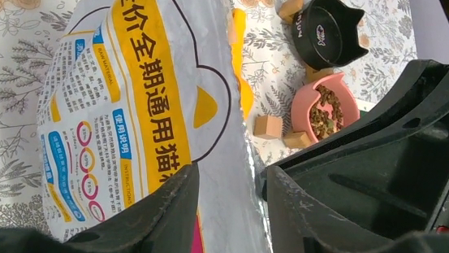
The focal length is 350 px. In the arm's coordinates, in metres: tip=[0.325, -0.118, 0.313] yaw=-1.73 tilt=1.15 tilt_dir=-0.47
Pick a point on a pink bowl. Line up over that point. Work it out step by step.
Pink bowl: at (307, 95)
Spot straight below the gripper: (157, 177)
Error right in the image ≈ 0.308 m
Error up in the image ≈ 0.140 m
Image right, in the arm's axes = (cos(yaw), sin(yaw)) = (cos(-1.73), sin(-1.73)) = (-0.159, -0.987)
Image up, in the arm's axes = (-sin(yaw), cos(yaw)) = (0.987, -0.159)
Move = error right × image right + error up × image up = 0.308 × (-0.159, -0.987) + 0.140 × (0.987, -0.159) = (0.089, -0.326) m
New position = tip + move = (0.325, -0.118) + (0.089, -0.326) = (0.414, -0.444) m
Distance to move = √(0.089² + (-0.326)²) = 0.338 m
Lined up before moving (within 0.02 m)? 0.338 ≥ 0.02, so no
